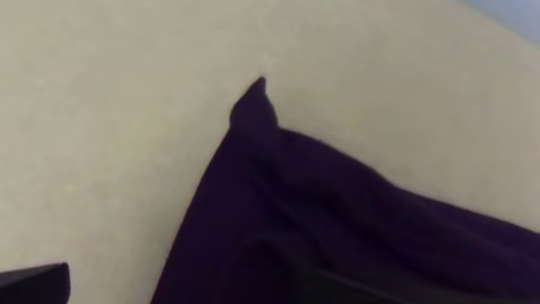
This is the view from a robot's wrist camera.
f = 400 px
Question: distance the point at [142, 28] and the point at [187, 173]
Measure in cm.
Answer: 8.3 centimeters.

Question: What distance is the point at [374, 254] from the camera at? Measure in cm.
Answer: 14.7 centimeters.

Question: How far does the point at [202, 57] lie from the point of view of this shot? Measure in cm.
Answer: 19.7 centimeters.

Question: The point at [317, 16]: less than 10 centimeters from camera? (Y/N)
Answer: N.

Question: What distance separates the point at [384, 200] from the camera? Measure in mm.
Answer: 155 millimeters.

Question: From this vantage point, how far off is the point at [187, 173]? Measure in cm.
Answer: 17.6 centimeters.

